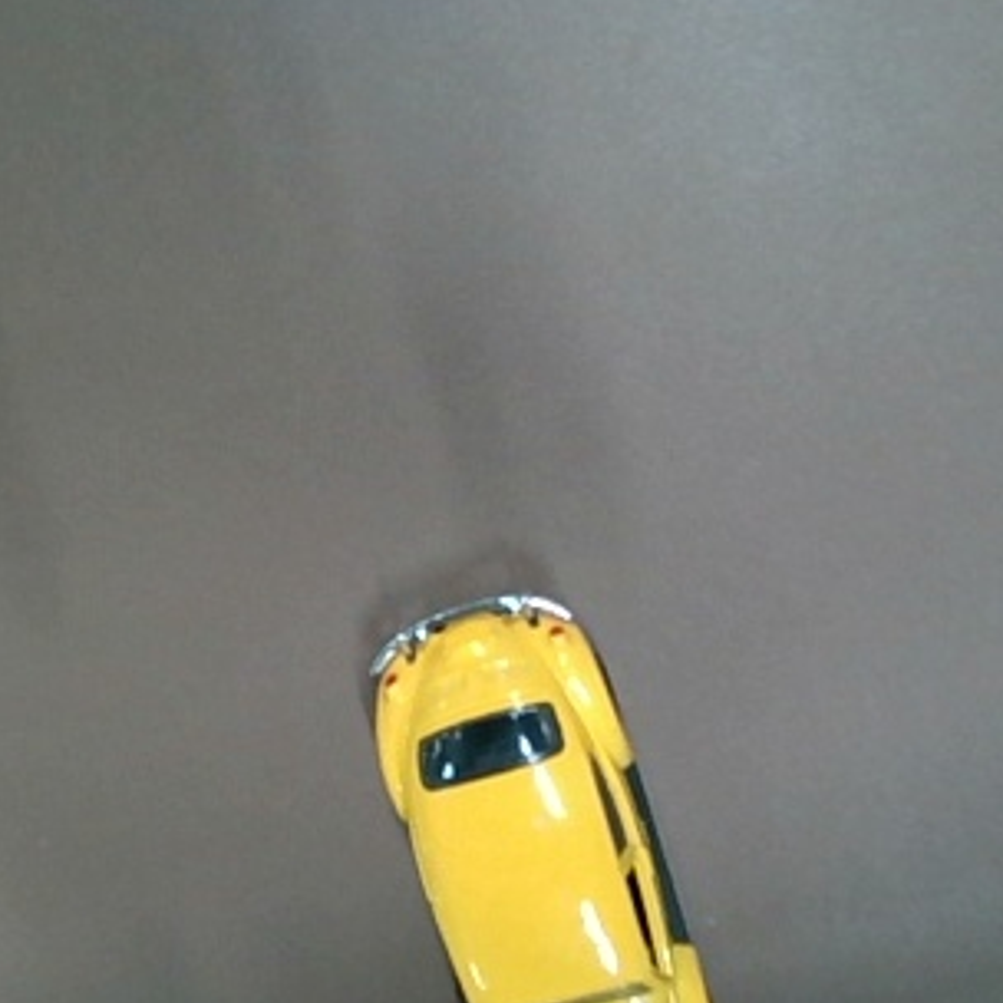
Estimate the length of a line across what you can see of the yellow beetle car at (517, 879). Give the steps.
True span ~ 4.3 cm
Edges: (433, 906), (654, 837)
Apparent span = sqrt((654 - 433)**2 + (906 - 837)**2) = 232 px
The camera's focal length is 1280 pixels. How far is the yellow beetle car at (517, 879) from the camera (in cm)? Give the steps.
Depth = focal length * true span / apparent span = 1280 * 4.3 / 232 = 23.7 cm
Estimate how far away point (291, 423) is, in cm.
25.2
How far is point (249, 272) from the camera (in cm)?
24.9
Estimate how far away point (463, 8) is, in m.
0.241
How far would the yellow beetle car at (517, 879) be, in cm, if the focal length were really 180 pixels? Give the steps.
Depth = focal length * true span / apparent span = 180 * 4.3 / 232 = 3.3 cm
